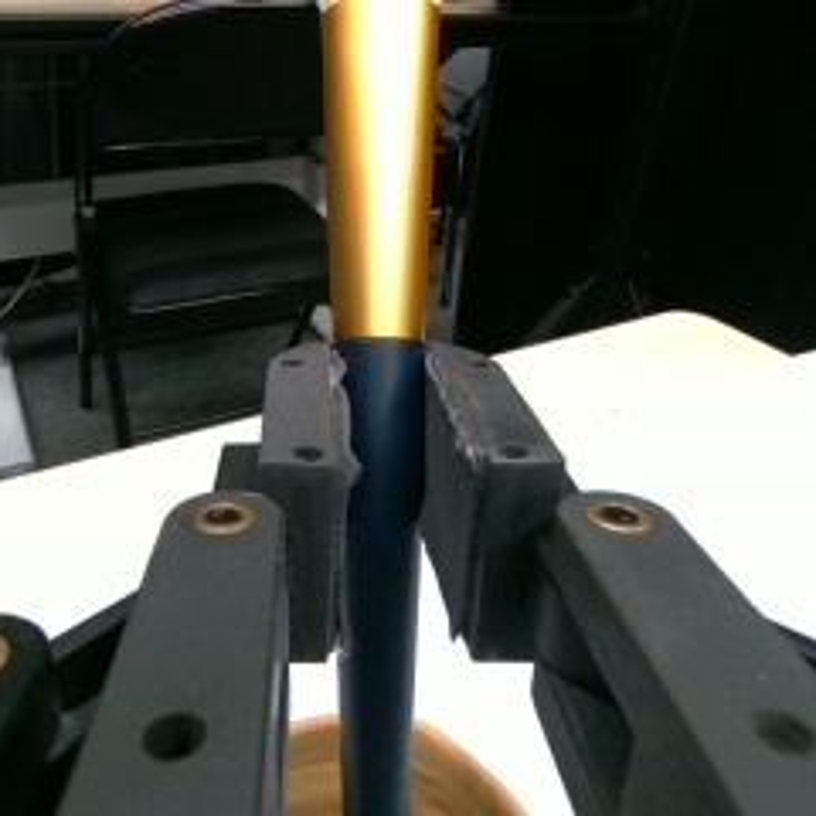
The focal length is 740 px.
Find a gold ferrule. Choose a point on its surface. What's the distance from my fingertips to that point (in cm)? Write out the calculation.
Where the fingertips would meet: pixel (392, 456), depth: about 11.4 cm
Gold ferrule: pixel (396, 175), depth: about 8.7 cm
Forward = object depth - fingertip depth = 8.7 - 11.4 = -2.7 cm
Right of the fingertips: about -0.2 cm
Down from the fingertips: about -3.5 cm
Distance = sqrt(forward^2 + right^2 + down^2) = sqrt((-2.7)^2 + (-0.2)^2 + (-3.5)^2) = 4.4 cm
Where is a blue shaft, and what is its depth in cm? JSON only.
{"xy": [382, 362], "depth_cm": 9.2}
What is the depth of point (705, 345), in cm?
47.2
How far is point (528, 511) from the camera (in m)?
0.077
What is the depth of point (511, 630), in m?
0.082
